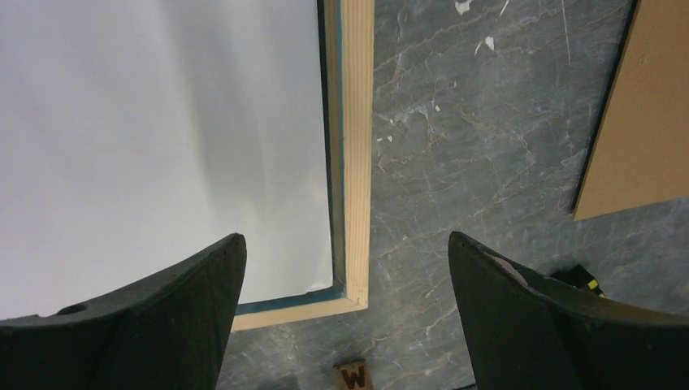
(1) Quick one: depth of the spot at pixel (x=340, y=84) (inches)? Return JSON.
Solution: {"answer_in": 6.4}
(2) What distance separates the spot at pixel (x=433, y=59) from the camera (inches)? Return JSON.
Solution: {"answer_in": 7.2}
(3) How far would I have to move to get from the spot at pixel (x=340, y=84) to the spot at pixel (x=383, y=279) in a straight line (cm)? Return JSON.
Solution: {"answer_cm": 15.0}
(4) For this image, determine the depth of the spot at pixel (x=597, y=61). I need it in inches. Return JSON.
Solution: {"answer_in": 8.0}
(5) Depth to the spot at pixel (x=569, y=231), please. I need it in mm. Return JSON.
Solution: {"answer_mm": 273}
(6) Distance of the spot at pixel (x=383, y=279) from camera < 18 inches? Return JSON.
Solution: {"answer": true}
